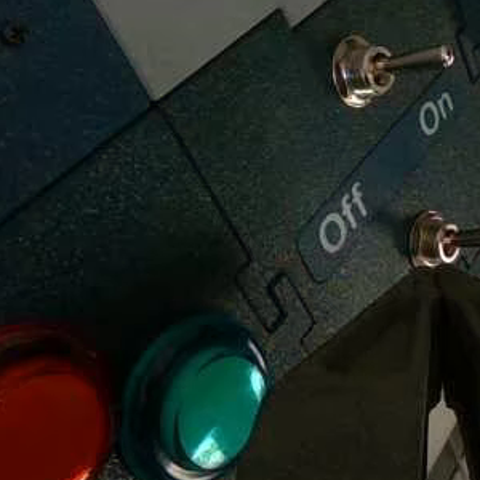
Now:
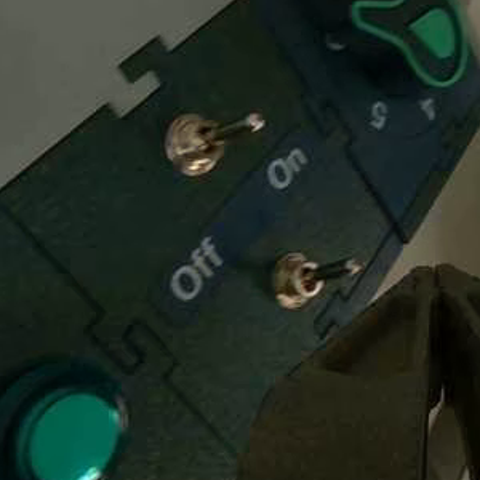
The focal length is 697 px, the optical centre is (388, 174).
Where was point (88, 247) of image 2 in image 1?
[245, 179]
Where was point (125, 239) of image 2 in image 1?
[281, 174]
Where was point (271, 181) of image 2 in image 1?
[421, 125]
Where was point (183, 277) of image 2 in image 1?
[330, 226]
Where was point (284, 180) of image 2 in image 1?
[432, 125]
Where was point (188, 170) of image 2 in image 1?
[349, 100]
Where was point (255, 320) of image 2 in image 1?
[388, 282]
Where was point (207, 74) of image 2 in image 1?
out of view
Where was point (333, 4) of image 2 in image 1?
out of view
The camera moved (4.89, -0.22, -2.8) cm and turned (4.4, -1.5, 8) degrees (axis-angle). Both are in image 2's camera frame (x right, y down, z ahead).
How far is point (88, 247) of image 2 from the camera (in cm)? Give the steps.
Same point in image 1: (245, 179)
Lens distortion: small
Corrected for the turn = (245, 179) rotated by (-4.4, 1.5, -8) degrees = (269, 251)
Shift in x = 269 − 88 = 181 px
Pixels from centre = 269 − 388 = -119 px
Depth = (focal length × move right − pixels from centre × move ahead) / shift = (697 × 4.89 − (-119) × (-2.8)) / 181 = (3408.33 − 333.2) / 181 = 3075.13 / 181 = 17.0 cm
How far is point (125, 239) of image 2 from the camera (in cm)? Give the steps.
Same point in image 1: (281, 174)
Lens distortion: small
Corrected for the turn = (281, 174) rotated by (-4.4, 1.5, -8) degrees = (304, 241)
Shift in x = 304 − 125 = 179 px
Pixels from centre = 304 − 388 = -84 px
Depth = (focal length × move right − pixels from centre × move ahead) / shift = (697 × 4.89 − (-84) × (-2.8)) / 179 = (3408.33 − 235.2) / 179 = 3173.13 / 179 = 17.7 cm
